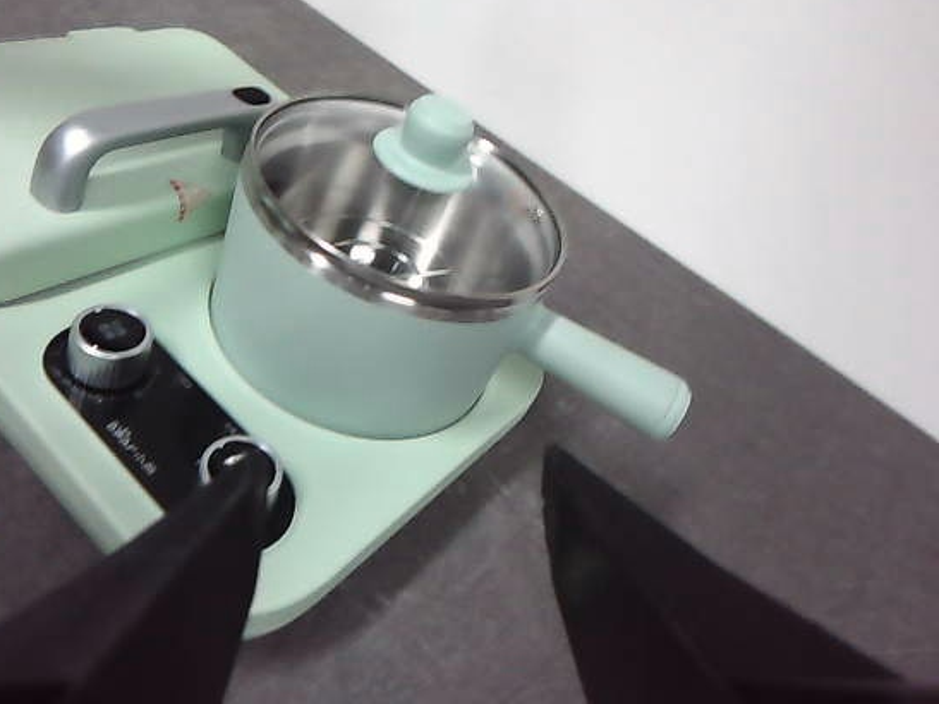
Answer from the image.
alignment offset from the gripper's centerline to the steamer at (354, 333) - Left: 2.1 cm / down: 6.1 cm
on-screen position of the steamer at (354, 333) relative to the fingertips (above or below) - Above
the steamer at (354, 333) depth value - 32.0 cm
